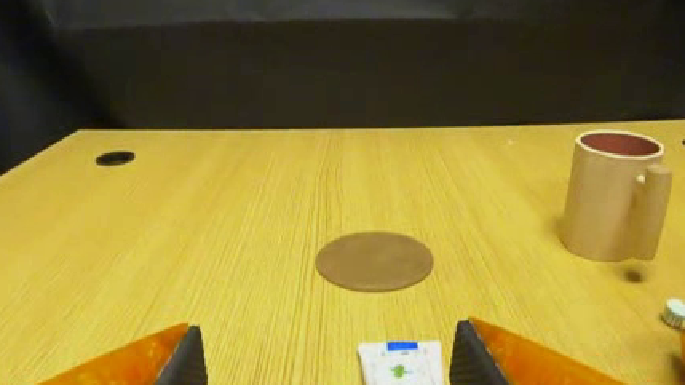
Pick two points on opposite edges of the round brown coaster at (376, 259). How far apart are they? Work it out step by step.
Physical size ≈ 8.9 cm
Opposite edges: (315, 261), (433, 261)
Size in the image = 433 − 315 = 118 px
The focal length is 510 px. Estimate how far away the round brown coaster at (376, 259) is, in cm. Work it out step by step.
Distance = focal length × physical size / size in the image = 510 × 8.9 / 118 = 38.5 cm
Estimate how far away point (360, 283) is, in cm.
33.9
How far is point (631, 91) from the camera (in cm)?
69.5
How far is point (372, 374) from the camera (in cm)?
23.5
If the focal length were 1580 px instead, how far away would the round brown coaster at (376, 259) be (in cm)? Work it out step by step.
Distance = focal length × physical size / size in the image = 1580 × 8.9 / 118 = 119.2 cm
